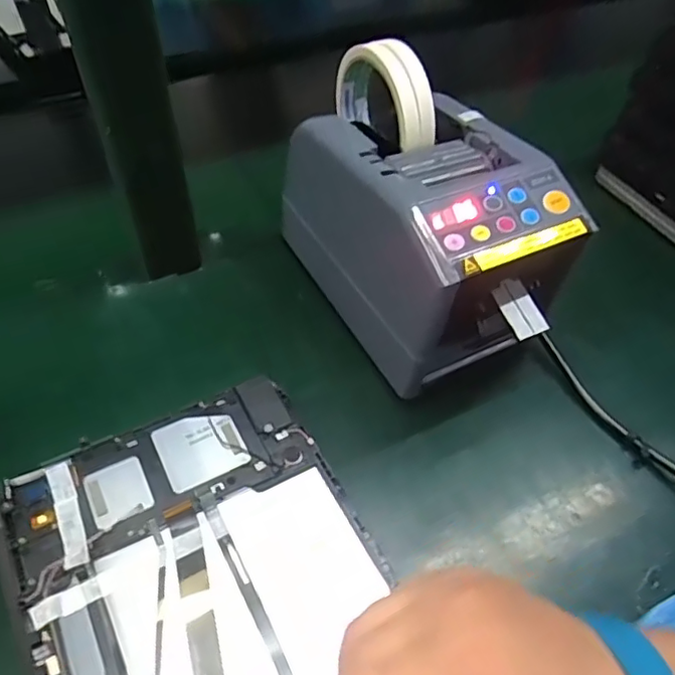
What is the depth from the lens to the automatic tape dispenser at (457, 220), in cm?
38.2
